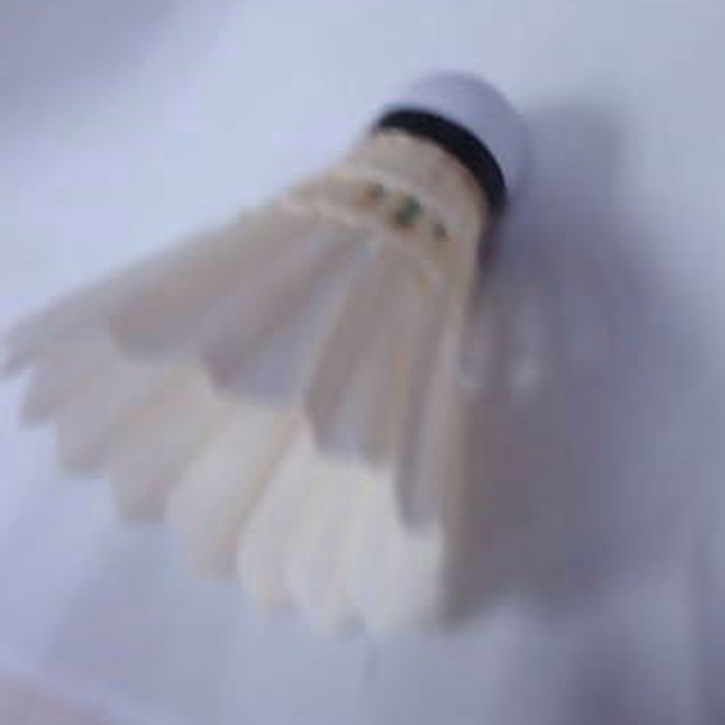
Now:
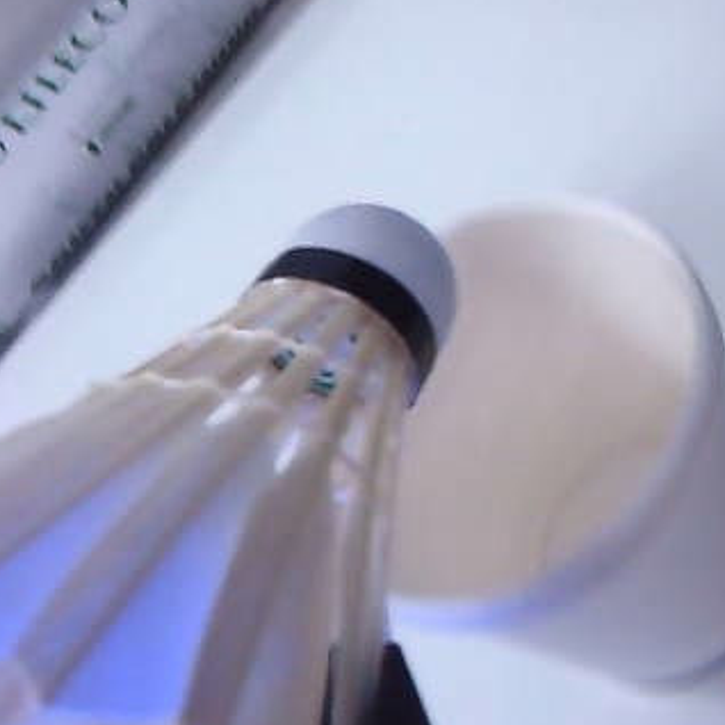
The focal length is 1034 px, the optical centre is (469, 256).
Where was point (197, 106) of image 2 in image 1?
out of view
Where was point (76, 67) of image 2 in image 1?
out of view
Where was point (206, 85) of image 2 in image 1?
out of view
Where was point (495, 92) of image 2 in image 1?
out of view
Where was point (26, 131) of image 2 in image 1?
out of view
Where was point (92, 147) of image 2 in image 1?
out of view
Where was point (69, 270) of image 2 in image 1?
out of view
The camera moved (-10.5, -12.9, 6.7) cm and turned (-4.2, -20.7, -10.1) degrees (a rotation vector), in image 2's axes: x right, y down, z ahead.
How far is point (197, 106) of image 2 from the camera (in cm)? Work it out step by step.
In image 1: out of view, so can't triangulate
Depth by eye ≈ 53.7 cm
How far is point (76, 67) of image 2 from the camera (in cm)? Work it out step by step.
In image 1: out of view, so can't triangulate
Depth by eye ≈ 49.7 cm
